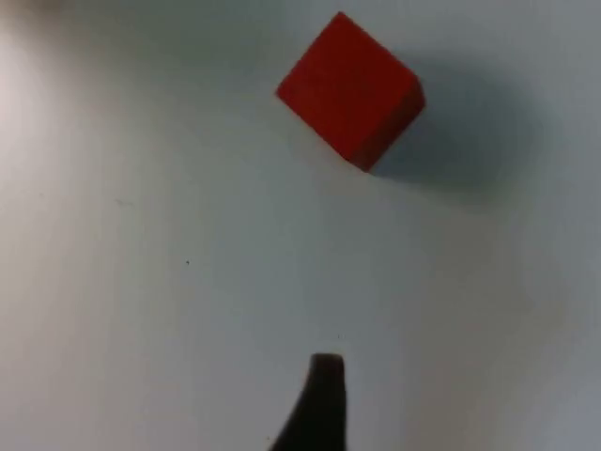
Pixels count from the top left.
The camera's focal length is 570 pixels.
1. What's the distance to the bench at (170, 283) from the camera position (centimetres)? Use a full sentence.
The camera sees the bench at (170, 283) at a depth of 34.2 centimeters.
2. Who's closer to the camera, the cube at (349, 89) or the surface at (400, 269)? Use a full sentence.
Between the cube at (349, 89) and the surface at (400, 269), the one closer to the camera is the cube at (349, 89).
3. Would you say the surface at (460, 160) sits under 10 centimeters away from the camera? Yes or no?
No
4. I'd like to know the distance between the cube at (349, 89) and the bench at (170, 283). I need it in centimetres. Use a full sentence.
A string stretched from the cube at (349, 89) to the bench at (170, 283) would measure 15.9 centimeters.
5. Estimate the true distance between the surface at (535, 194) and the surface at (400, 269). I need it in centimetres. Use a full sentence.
The surface at (535, 194) and the surface at (400, 269) are 7.6 centimeters apart.
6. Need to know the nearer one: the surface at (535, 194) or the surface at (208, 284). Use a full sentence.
Between the surface at (208, 284) and the surface at (535, 194), the nearer to the camera turns out to be the surface at (535, 194).
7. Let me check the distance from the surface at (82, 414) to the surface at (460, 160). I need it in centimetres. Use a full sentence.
The vector from the surface at (82, 414) to the surface at (460, 160) has a length of 27.1 centimeters.
